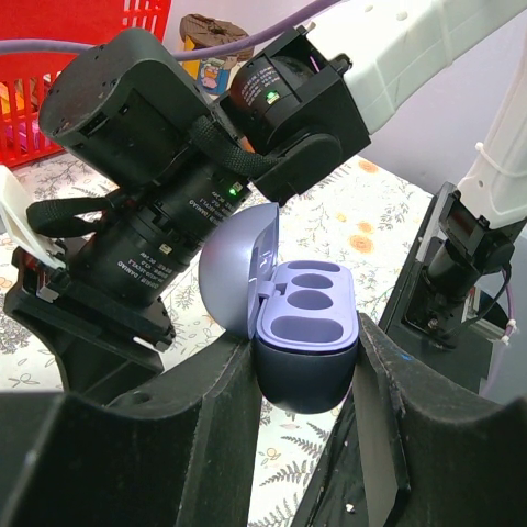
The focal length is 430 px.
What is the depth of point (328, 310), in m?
0.119
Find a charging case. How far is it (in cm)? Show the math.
Location: (294, 307)
Edge pixels: (229, 218), (346, 393)
Size in pixels = sqrt((346 - 229)^2 + (393 - 218)^2) = 211 px
Physical size ≈ 5.5 cm
Depth = focal length * physical size / size in pixels = 430 * 5.5 / 211 = 11.2 cm
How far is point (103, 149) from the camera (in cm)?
20.8
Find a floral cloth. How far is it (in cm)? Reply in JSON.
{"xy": [358, 220], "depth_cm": 62.8}
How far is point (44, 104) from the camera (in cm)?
21.4
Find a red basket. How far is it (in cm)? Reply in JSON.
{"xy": [9, 85], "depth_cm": 41.0}
